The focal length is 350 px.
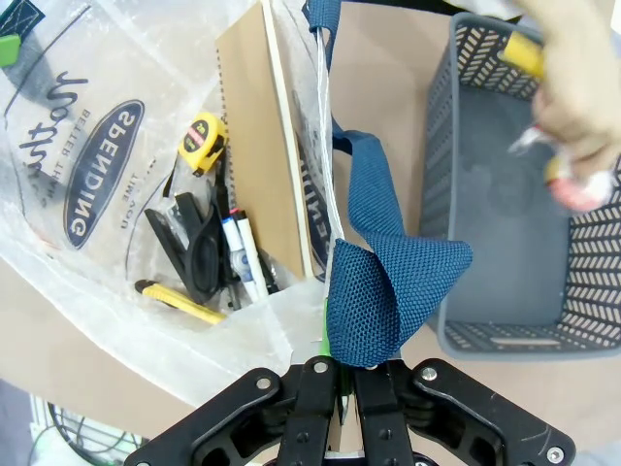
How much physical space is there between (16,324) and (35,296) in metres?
0.069

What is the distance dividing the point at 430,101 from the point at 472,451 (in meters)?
0.362

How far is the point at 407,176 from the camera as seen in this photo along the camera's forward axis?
1.239ft

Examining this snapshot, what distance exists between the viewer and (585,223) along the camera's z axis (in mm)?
331

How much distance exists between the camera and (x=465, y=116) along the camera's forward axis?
383 mm

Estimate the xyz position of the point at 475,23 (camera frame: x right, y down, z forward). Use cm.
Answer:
(14.9, -20.0, 26.0)

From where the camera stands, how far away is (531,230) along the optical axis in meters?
0.369

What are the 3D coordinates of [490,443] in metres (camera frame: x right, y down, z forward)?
(0.047, 0.054, 0.075)

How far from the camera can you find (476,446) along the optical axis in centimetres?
8.1

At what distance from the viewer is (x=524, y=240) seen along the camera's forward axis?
0.367 metres

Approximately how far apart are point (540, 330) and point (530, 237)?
0.111 m

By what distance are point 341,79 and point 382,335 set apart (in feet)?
1.175

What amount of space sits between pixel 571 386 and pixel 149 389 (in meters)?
0.518

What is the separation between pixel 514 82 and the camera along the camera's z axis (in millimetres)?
343

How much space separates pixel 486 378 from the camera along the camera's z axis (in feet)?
1.134

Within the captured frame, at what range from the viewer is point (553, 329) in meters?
0.340

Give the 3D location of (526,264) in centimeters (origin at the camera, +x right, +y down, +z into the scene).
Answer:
(24.8, 2.9, 36.4)
